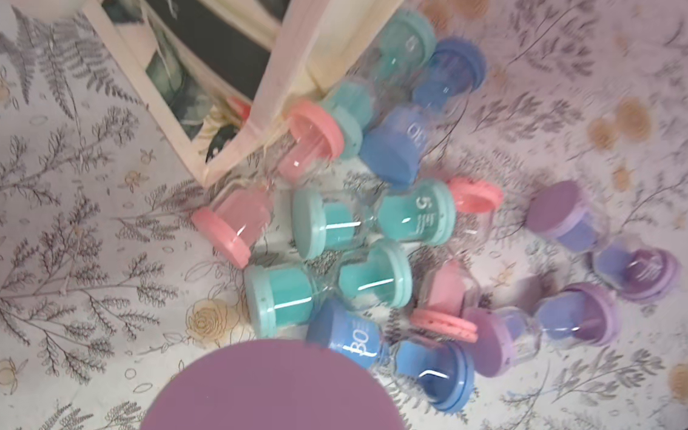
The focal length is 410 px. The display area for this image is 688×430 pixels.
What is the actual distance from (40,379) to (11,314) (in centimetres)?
4.0

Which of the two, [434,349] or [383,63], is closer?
[434,349]

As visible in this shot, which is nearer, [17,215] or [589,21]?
[17,215]

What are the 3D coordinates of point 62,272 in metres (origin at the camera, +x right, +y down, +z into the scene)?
(-0.171, 0.033, 0.222)

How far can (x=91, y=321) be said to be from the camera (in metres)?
0.225

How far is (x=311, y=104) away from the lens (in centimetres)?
25.4

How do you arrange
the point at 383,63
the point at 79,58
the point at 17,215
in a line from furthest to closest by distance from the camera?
the point at 383,63 > the point at 79,58 > the point at 17,215

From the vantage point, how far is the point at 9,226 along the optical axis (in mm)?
215

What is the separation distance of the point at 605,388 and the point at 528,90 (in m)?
0.230

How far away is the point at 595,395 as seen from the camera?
35.2 cm

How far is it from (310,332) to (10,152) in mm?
213

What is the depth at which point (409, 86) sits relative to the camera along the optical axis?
0.317 meters

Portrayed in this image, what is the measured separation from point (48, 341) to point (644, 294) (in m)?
0.411

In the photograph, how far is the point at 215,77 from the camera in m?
0.203

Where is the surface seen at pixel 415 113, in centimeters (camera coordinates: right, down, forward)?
(4.4, -6.2, 28.1)

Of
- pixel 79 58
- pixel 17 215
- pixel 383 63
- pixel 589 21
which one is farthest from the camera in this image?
pixel 589 21

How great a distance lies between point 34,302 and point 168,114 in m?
0.136

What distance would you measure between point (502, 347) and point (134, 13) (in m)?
0.313

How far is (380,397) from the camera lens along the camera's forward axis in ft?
0.244

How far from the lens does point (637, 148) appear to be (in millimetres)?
403

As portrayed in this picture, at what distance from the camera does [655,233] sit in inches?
15.60

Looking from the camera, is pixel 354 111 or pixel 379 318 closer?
pixel 354 111

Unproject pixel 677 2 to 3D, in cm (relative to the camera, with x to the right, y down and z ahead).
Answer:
(30.7, -18.8, 44.6)
